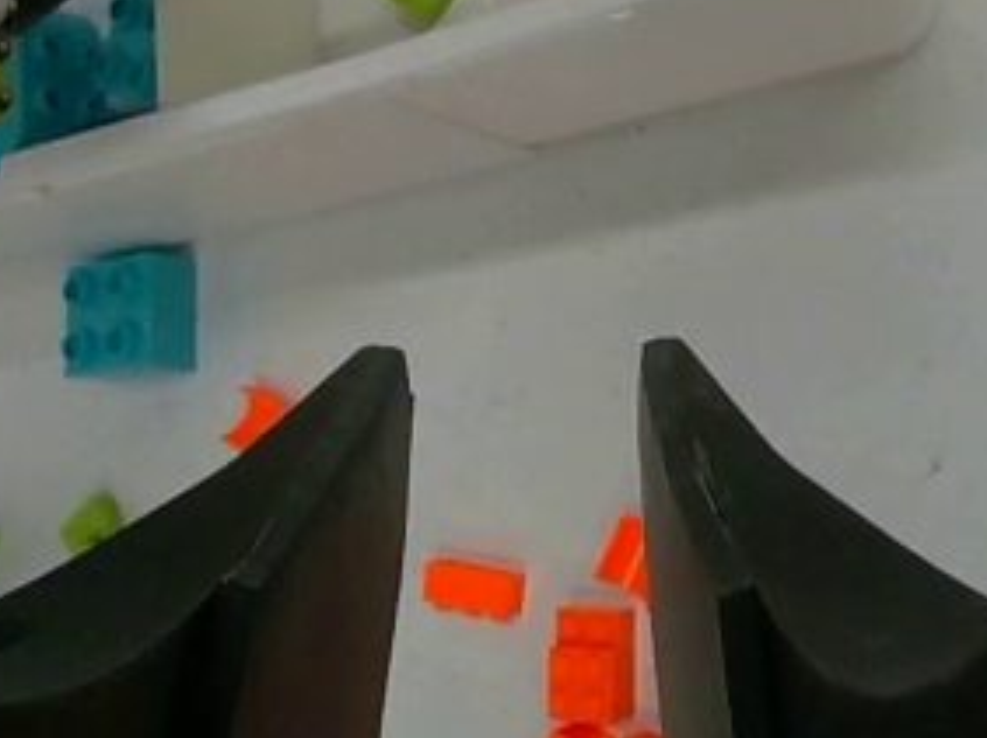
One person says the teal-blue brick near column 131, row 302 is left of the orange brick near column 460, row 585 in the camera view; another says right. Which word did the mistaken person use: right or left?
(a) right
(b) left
a
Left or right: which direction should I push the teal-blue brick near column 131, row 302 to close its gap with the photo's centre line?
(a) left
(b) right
b
